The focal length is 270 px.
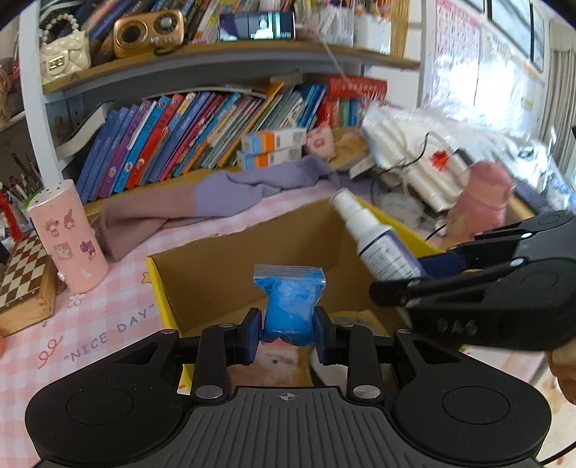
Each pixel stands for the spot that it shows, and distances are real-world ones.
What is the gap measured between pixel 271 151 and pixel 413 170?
0.304 m

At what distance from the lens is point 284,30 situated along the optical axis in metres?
0.408

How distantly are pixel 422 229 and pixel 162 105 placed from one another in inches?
22.24

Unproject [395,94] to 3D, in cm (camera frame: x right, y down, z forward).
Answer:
(32.4, -47.5, 68.6)

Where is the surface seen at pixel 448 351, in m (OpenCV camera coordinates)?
(0.053, 0.034, 0.074)

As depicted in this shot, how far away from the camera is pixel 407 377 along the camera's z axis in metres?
0.071

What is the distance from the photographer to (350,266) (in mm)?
356

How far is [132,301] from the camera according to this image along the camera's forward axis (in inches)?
12.80

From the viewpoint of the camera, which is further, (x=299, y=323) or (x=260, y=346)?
(x=260, y=346)

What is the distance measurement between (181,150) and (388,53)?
1.845ft

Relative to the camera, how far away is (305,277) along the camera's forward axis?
15.4 cm

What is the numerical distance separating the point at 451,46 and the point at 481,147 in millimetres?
541

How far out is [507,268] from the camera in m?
0.088

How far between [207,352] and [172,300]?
0.204 meters

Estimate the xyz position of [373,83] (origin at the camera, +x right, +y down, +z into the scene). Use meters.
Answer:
(0.247, -0.486, 0.658)

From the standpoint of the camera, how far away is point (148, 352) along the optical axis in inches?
3.13

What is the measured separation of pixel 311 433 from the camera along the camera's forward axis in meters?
0.047

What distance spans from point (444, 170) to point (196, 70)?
0.623 m

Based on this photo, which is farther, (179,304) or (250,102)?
(250,102)

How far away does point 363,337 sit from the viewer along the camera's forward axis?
0.090 metres

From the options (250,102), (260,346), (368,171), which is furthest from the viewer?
(368,171)

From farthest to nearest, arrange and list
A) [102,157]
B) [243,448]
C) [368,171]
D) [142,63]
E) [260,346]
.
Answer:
[368,171]
[102,157]
[142,63]
[260,346]
[243,448]

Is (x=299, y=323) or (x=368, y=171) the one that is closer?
(x=299, y=323)
